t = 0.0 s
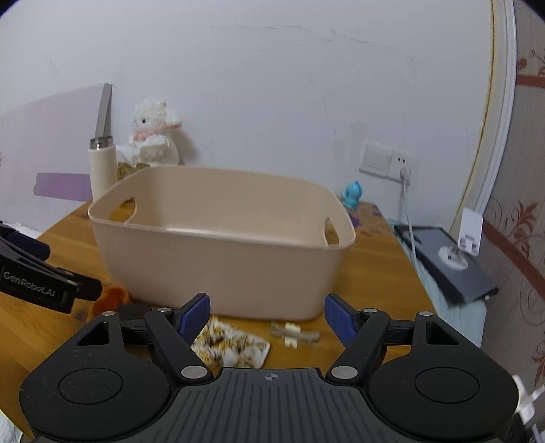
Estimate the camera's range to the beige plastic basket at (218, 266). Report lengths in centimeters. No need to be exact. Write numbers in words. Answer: Twenty-three centimetres.
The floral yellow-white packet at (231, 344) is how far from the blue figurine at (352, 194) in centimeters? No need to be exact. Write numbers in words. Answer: Fifty centimetres.
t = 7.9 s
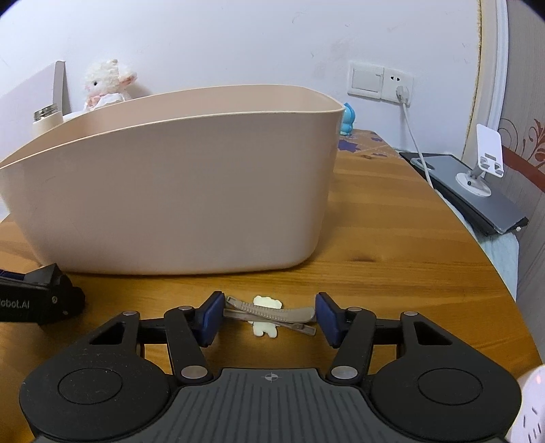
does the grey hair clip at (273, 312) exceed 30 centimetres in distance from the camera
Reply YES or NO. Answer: NO.
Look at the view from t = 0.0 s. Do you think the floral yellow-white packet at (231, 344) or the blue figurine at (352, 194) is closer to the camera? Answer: The floral yellow-white packet.
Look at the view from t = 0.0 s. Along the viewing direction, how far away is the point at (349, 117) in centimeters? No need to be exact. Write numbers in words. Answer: Fifty-nine centimetres.
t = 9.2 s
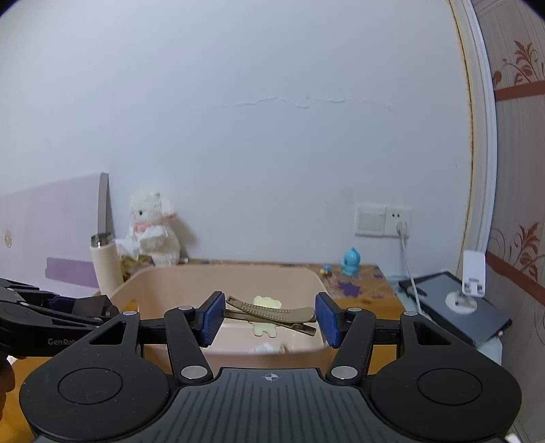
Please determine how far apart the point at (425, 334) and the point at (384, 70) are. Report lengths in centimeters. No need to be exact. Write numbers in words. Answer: Seventy-three centimetres.
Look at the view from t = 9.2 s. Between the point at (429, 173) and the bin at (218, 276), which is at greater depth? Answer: The point at (429, 173).
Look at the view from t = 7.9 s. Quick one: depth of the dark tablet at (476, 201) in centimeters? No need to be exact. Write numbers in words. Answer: Thirty-eight centimetres.
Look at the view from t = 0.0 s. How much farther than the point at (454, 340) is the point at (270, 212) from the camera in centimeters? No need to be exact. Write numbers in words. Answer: Thirty-five centimetres.
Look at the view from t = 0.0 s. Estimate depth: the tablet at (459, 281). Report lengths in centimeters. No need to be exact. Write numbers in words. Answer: Forty-seven centimetres.
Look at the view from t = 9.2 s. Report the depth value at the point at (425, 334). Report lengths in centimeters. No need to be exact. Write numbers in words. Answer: Eight centimetres.
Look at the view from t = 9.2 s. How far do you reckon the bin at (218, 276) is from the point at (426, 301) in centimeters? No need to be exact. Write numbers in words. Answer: Fifty-one centimetres.
